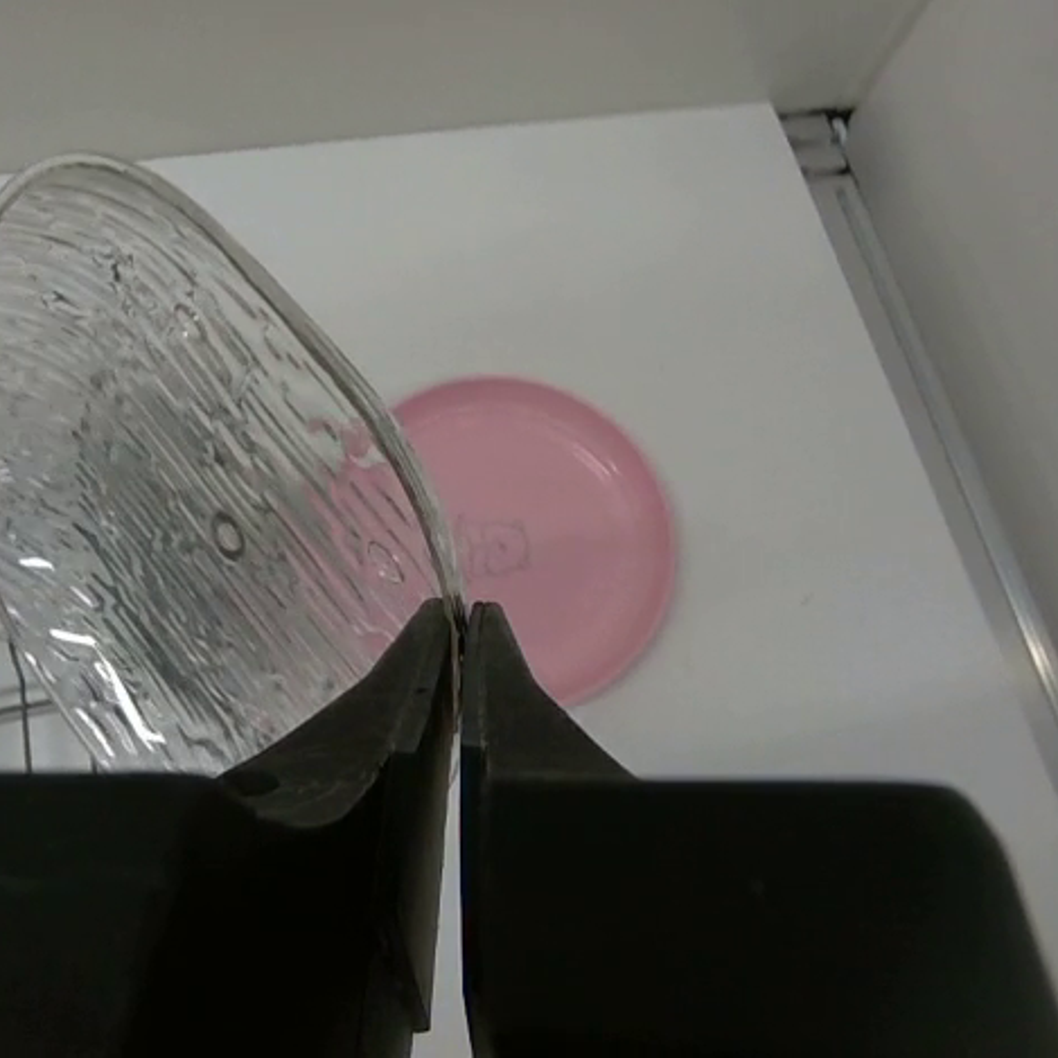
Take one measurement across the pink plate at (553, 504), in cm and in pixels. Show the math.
True size ≈ 18.9 cm
Edge pixels: (498, 377), (620, 674)
Apparent size = √((620 − 498)² + (674 − 377)²) = 321 px
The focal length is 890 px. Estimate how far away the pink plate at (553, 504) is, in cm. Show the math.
Depth = focal length × true size / apparent size = 890 × 18.9 / 321 = 52.4 cm
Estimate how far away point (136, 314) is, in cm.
17.2
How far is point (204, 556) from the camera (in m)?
0.186
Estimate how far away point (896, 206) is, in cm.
66.2
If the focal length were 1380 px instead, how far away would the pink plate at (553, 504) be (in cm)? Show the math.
Depth = focal length × true size / apparent size = 1380 × 18.9 / 321 = 81.3 cm
